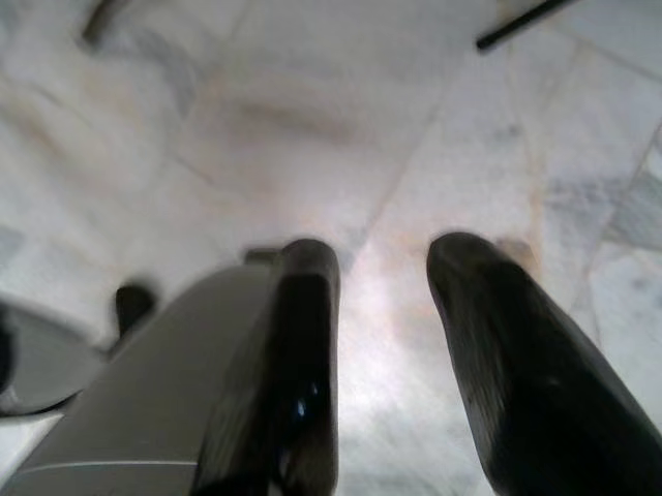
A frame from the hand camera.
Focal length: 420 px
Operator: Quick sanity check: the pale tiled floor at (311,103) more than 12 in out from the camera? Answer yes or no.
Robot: yes
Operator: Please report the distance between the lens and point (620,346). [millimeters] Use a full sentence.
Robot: Point (620,346) is at a depth of 634 mm.
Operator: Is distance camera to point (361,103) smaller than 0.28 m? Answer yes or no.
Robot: no
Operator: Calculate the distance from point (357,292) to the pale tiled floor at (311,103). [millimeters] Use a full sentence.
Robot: A string stretched from point (357,292) to the pale tiled floor at (311,103) would measure 291 mm.
